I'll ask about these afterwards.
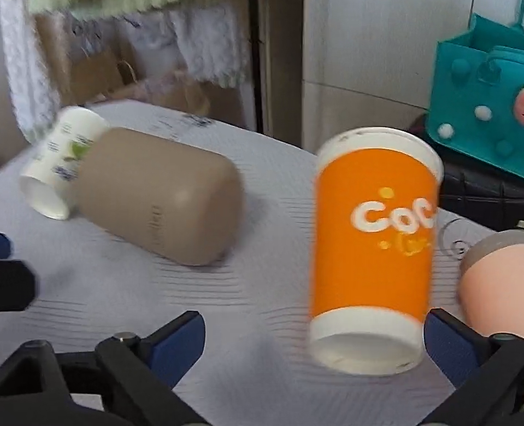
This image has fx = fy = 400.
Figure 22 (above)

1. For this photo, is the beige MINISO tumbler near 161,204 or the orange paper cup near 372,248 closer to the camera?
The orange paper cup is nearer the lens.
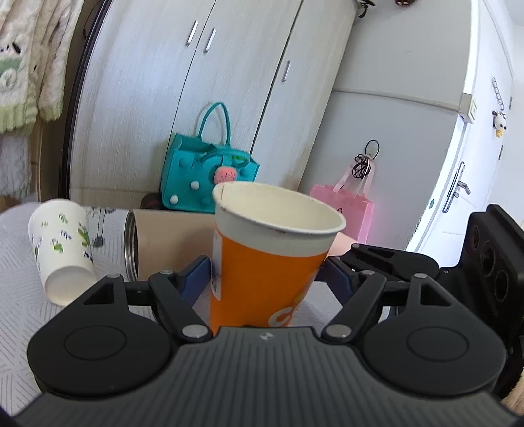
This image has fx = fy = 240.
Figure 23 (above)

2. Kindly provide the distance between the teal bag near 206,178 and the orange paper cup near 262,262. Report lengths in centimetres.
Roughly 63.5 cm.
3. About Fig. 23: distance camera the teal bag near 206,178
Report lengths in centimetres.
I'd say 72.4 cm.
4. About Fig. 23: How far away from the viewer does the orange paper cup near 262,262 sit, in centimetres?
Estimated at 12.3 cm.
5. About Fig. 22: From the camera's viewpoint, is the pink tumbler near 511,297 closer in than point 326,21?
yes
